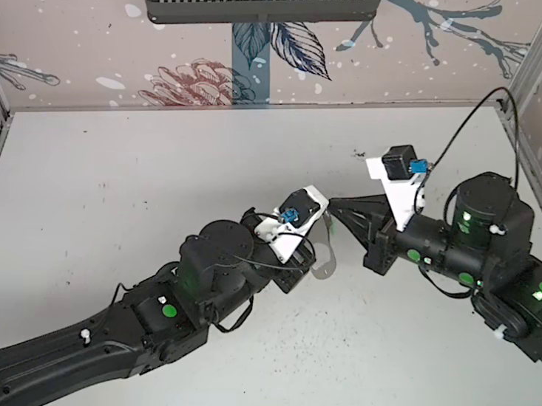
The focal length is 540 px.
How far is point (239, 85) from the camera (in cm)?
126.1
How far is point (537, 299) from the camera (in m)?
0.517
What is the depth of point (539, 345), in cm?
51.0
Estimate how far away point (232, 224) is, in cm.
56.2
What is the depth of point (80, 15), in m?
1.122
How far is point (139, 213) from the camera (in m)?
1.077
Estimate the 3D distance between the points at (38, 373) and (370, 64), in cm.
97.9
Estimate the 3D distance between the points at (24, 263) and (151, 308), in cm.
52.8
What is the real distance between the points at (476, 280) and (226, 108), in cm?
81.2
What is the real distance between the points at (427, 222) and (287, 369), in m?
0.388
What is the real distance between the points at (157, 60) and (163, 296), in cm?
72.9
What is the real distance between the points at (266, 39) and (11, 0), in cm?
53.4
